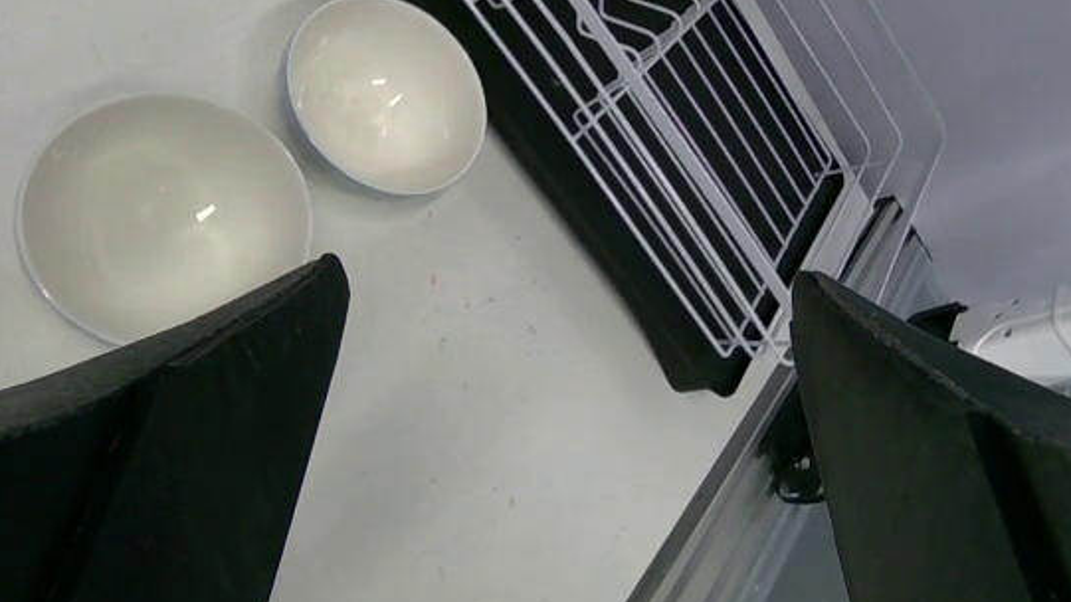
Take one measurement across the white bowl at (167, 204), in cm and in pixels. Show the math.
True span: about 11.6 cm
Opposite edges: (28, 272), (282, 146)
Apparent span = sqrt((282 - 28)^2 + (272 - 146)^2) = 284 px
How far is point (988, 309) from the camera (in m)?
0.591
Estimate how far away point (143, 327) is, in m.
0.338
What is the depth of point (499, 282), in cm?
51.2
